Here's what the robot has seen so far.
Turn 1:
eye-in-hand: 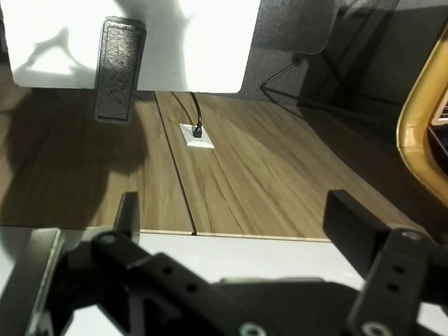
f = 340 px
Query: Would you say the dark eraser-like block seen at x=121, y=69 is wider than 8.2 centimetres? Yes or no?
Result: no
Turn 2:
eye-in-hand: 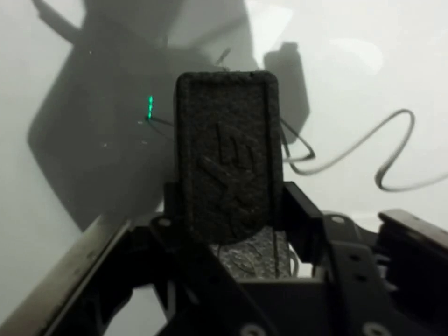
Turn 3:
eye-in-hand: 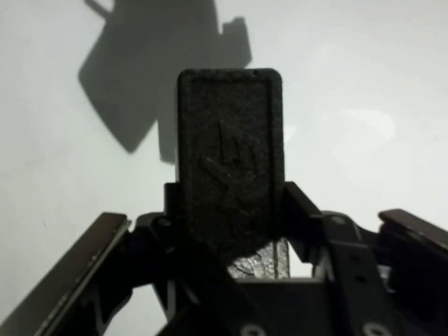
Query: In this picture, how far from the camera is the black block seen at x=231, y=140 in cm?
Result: 16.0 centimetres
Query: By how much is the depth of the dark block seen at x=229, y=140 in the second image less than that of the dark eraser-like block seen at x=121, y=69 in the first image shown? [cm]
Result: 26.1 centimetres
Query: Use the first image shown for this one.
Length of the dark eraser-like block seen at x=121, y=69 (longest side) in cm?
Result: 12.6 centimetres
